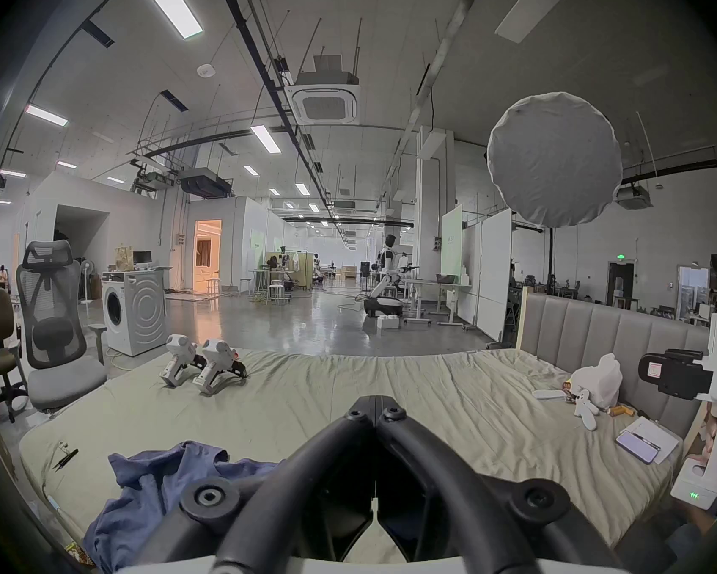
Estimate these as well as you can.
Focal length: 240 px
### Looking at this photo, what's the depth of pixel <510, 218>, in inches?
97.6

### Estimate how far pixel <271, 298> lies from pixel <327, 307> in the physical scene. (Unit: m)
1.623

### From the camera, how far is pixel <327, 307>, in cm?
535.9

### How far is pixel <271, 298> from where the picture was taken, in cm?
587.7

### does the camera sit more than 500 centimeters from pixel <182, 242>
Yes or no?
Yes.

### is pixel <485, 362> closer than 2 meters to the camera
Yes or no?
Yes.

